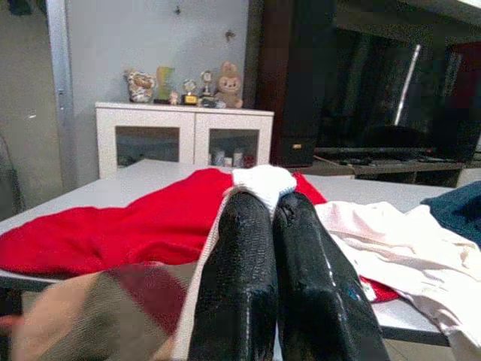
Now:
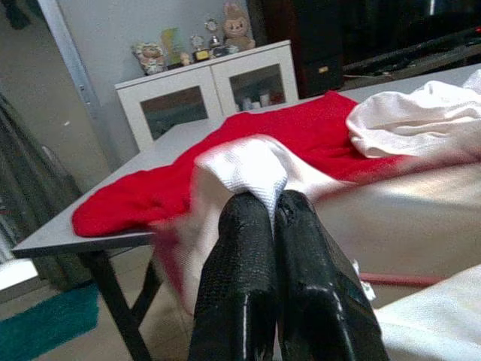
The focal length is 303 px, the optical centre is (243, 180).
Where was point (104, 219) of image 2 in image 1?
[33, 254]
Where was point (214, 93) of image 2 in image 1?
[191, 139]
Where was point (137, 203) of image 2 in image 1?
[77, 244]
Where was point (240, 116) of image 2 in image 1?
[209, 172]
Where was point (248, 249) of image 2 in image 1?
on the gripper
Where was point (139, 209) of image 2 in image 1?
[76, 252]
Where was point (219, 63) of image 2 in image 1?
[205, 113]
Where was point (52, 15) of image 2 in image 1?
[56, 18]
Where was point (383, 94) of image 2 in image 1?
[342, 203]
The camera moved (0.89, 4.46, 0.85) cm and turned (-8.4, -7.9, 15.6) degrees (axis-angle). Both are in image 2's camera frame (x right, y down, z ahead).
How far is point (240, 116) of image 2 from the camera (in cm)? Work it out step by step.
Match in image 1: (209, 172)
Lens distortion: small
With the camera's turn undone = (209, 172) rotated by (8.4, 7.9, -15.6) degrees = (243, 132)
Parallax in y = 132 − 116 = 16 px
Pixels from centre = 132 − 180 = -48 px
Depth = (focal length × move down − pixels from centre × move ahead) ÷ parallax = (303 × 4.46 − (-48) × 0.85) ÷ 16 = (1351.38 − (-40.8)) ÷ 16 = 1392.18 ÷ 16 = 87.0 cm
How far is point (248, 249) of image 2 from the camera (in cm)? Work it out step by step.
Match in image 1: it moves with the camera, so can't triangulate
Estimated depth ≈ 6.5 cm
